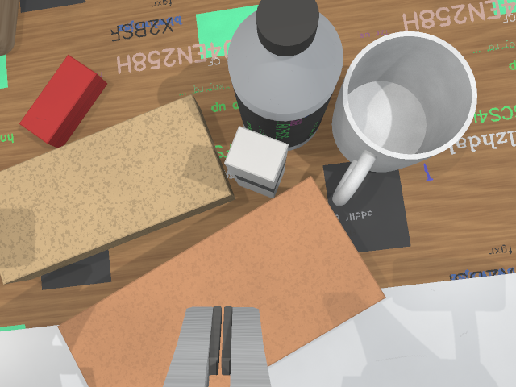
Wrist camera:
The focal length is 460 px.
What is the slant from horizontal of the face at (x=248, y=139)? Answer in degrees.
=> 0°
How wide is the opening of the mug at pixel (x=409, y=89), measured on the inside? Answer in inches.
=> 3.1 inches
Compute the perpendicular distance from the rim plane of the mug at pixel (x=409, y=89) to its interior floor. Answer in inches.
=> 3.1 inches
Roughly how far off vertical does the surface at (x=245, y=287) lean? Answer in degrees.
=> 90°
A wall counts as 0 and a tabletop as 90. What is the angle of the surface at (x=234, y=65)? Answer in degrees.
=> 32°
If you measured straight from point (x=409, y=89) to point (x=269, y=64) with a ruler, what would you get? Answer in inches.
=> 7.2 inches
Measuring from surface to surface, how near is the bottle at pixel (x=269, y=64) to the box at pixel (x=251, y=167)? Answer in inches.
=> 0.5 inches
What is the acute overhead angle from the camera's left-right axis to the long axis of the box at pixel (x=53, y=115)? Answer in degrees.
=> 56°
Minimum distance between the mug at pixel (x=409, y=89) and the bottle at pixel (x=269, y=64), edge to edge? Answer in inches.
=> 0.2 inches
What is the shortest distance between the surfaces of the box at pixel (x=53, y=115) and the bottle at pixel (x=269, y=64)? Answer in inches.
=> 4.7 inches
